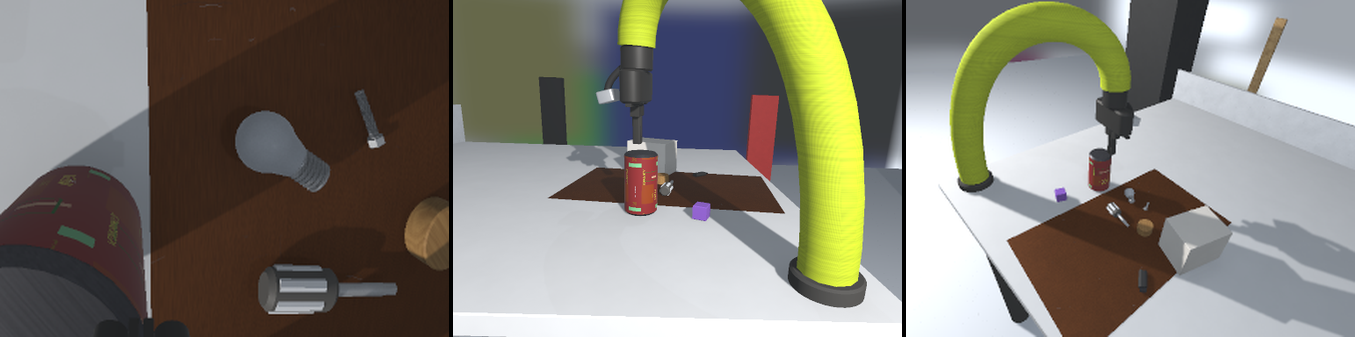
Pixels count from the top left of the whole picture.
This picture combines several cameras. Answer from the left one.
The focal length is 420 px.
What's the straight distance from the screwdriver near x=310, y=288 over to the bolt near x=369, y=121 (centimeters)? A rough figure will do. Say it as you would aloud.
Answer: Ten centimetres
What's the range from the camera to the bulb near x=278, y=151 (centimeters)? A rough figure will do. Say it as you would aloud.
Answer: Nineteen centimetres
whats closer to the camera the can near x=38, y=301 or the cylinder near x=438, y=233
Answer: The can
Work out how far the can near x=38, y=301 is from the cylinder near x=438, y=233. (in centimeters) A rough figure will do. Say it as you would aloud.
Answer: Twenty-two centimetres
Less than 46 centimetres between the lens and the screwdriver near x=310, y=288? Reply YES or NO.
Answer: YES
